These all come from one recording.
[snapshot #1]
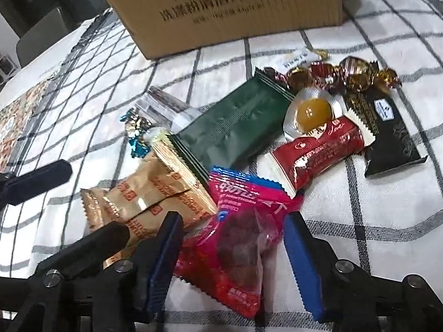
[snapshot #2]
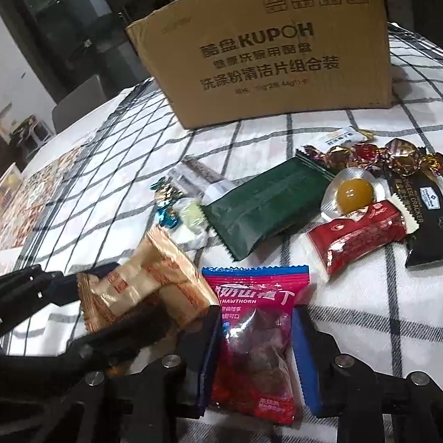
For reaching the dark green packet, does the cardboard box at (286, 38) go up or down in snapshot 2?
down

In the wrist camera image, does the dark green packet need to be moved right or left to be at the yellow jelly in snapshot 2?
right

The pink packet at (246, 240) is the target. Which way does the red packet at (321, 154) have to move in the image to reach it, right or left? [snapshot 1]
left

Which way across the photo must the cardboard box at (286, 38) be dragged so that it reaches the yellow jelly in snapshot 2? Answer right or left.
right

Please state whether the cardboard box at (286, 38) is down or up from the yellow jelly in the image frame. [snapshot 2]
up

